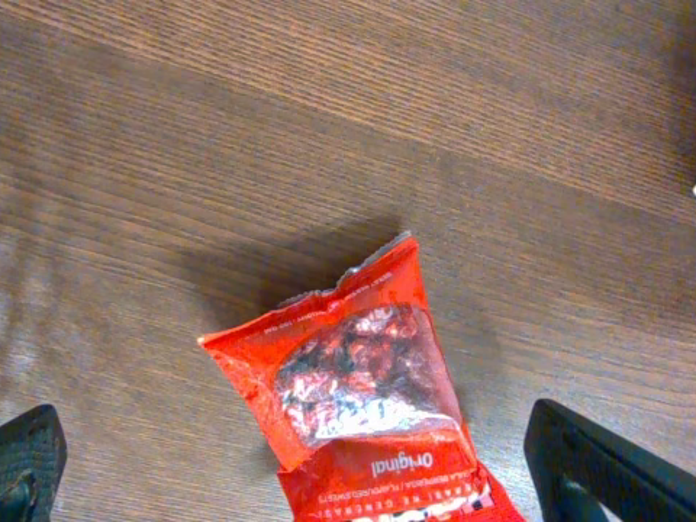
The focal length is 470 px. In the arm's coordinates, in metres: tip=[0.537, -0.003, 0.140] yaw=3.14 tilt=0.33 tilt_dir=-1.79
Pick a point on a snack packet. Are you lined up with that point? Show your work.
Snack packet: pixel (334, 363)
Going straight down, the gripper lands at: (275, 289)
Gap right in the picture: about 0.026 m
Gap up in the picture: about -0.027 m
Picture right, in the arm's axes = (cos(yaw), sin(yaw)) = (cos(3.14), sin(3.14)) = (-1.000, 0.002)
Picture up, in the arm's axes = (-sin(yaw), cos(yaw)) = (-0.002, -1.000)
Move = gap right * picture right + gap up * picture up = 0.026 * (-1.000, 0.002) + (-0.027) * (-0.002, -1.000) = (-0.026, 0.027) m
New position = tip + move = (0.537, -0.003) + (-0.026, 0.027) = (0.511, 0.024) m
Distance to move = sqrt((-0.026)^2 + 0.027^2) = 0.037 m
Lined up (within 0.02 m)? 0.037 >= 0.02, so no
